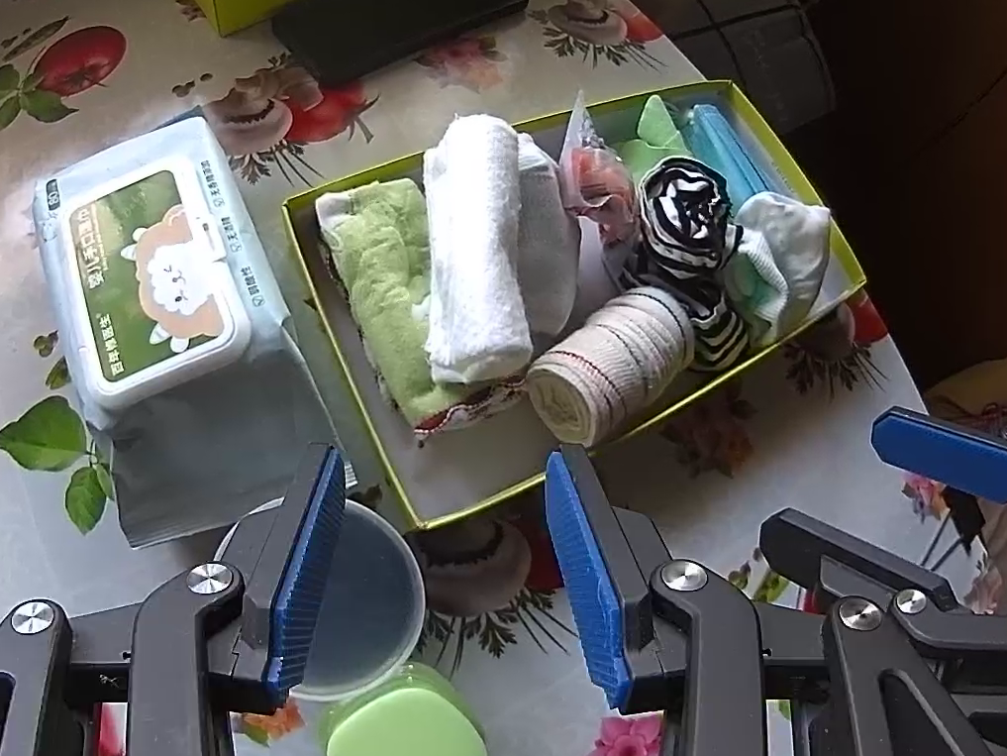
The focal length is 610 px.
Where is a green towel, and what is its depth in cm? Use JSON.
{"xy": [380, 276], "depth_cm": 24.3}
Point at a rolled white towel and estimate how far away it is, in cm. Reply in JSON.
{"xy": [474, 247], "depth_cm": 21.7}
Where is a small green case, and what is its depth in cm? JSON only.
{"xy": [405, 752], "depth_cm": 15.8}
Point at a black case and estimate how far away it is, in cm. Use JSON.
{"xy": [405, 14], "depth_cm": 35.8}
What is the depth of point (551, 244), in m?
0.249
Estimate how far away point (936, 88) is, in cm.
65.7
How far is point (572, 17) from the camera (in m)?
0.393
